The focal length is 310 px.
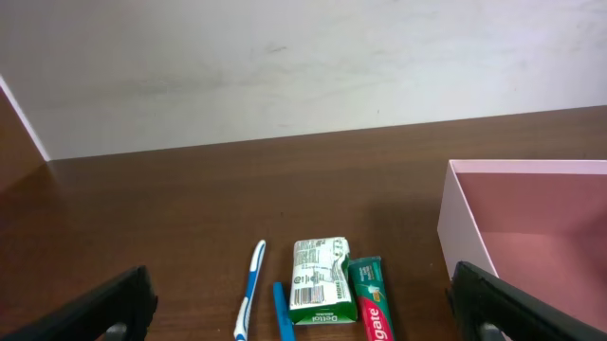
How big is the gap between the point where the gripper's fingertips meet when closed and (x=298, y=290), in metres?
0.179

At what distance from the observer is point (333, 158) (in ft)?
1.727

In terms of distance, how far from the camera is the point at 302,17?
1.702 feet

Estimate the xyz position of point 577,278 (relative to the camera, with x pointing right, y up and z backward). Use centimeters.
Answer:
(24.8, -9.8, -27.7)

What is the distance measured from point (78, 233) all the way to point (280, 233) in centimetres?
28.0

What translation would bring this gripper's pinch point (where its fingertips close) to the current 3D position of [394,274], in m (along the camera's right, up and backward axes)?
(0.090, -0.068, -0.209)

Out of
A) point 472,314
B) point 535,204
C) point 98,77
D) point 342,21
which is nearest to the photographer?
point 472,314

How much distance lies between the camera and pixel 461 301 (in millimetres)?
90

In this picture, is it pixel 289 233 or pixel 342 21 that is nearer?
pixel 289 233

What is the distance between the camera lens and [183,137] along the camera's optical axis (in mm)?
623

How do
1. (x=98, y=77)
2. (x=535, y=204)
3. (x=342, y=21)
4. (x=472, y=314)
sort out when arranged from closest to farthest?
(x=472, y=314)
(x=535, y=204)
(x=342, y=21)
(x=98, y=77)

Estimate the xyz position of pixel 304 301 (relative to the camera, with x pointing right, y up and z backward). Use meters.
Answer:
(0.000, -0.106, -0.251)

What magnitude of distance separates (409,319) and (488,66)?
50.7cm

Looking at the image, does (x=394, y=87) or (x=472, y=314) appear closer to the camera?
(x=472, y=314)

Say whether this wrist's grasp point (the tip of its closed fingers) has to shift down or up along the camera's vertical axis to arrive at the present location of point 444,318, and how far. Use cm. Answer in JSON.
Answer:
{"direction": "down", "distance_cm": 9.1}

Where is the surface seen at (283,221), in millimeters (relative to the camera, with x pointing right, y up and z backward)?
(-27, -64, -394)

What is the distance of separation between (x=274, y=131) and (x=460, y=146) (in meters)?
0.341

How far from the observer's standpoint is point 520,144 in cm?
50.2

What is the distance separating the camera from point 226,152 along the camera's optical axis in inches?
23.33

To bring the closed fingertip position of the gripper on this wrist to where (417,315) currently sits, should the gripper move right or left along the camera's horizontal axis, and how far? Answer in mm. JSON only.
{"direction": "right", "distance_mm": 99}

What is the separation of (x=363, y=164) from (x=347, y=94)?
16.1cm

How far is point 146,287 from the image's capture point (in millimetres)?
92

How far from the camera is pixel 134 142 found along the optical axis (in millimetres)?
626

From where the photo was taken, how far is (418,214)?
378mm

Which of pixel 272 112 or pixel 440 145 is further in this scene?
pixel 272 112

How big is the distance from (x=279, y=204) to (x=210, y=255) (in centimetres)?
11.7
